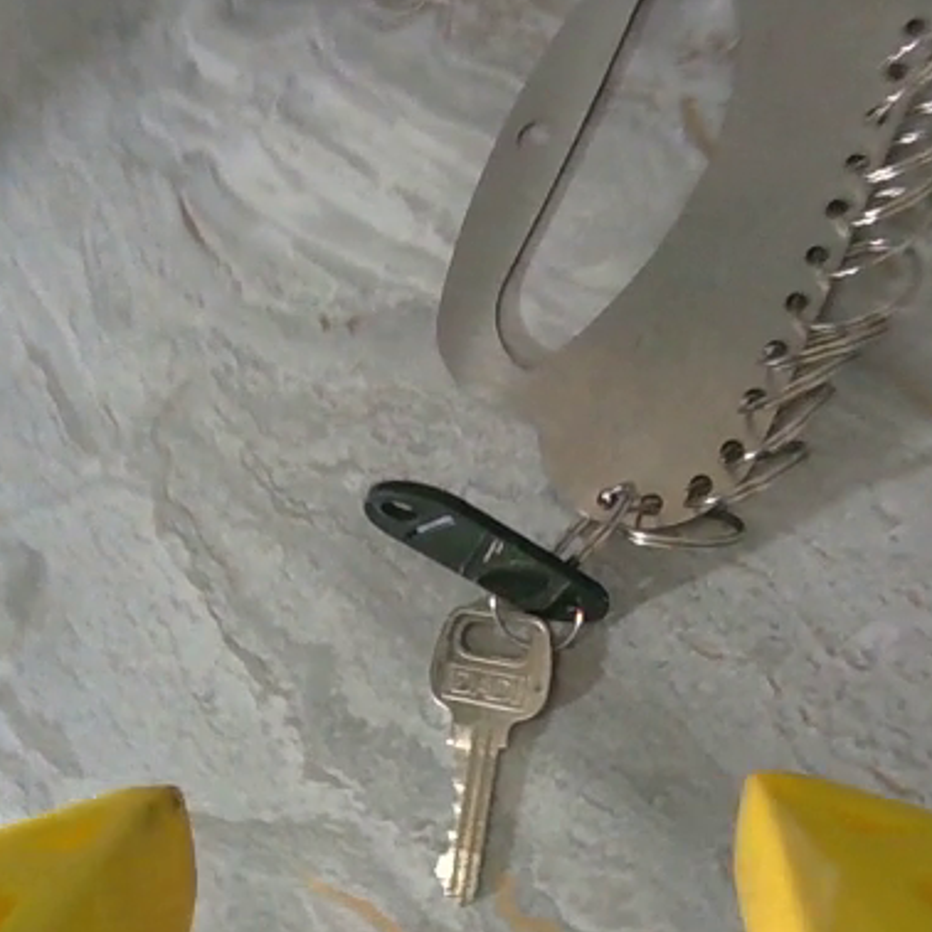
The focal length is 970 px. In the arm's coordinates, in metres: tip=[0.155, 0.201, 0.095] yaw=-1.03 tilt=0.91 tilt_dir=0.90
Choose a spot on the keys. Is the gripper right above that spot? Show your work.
Keys: pixel (489, 689)
Going straight down, the gripper lands at: (665, 836)
Error right in the image ≈ -0.030 m
Error up in the image ≈ 0.026 m
Image right, in the arm's axes = (cos(yaw), sin(yaw)) = (cos(-1.03), sin(-1.03)) = (0.515, -0.857)
Image up, in the arm's axes = (-sin(yaw), cos(yaw)) = (0.857, 0.515)
Move = error right × image right + error up × image up = -0.030 × (0.515, -0.857) + 0.026 × (0.857, 0.515) = (0.007, 0.039) m
Target = tip + move = (0.155, 0.201) + (0.007, 0.039) = (0.162, 0.240) m
Length of the move = √(0.007² + 0.039²) = 0.040 m
Lined up (within 0.02 m)? 0.040 ≥ 0.02, so no
